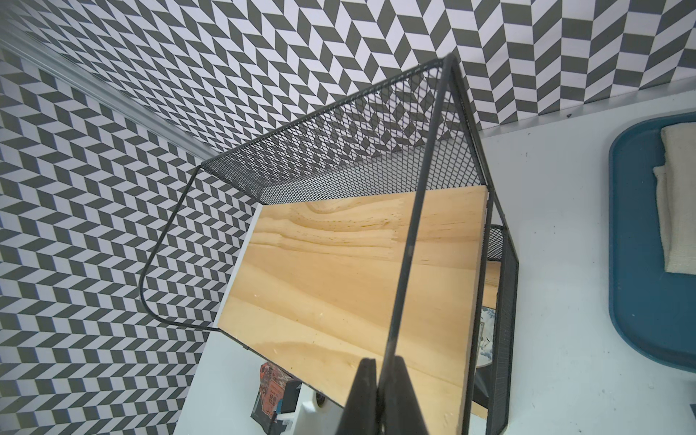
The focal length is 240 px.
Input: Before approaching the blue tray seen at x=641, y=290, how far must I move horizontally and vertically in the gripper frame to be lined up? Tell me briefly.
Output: The gripper should go 0.258 metres right and 0.065 metres down.
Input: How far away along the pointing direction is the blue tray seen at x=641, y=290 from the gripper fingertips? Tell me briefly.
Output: Close to 0.117 metres.
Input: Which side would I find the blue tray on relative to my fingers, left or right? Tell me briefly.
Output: Right, as far as I can tell.
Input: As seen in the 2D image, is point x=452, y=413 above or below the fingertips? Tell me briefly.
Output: Point x=452, y=413 appears below the fingertips in the 2D image.
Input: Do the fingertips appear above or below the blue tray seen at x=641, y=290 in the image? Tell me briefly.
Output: In the image, the fingertips are below the blue tray seen at x=641, y=290.
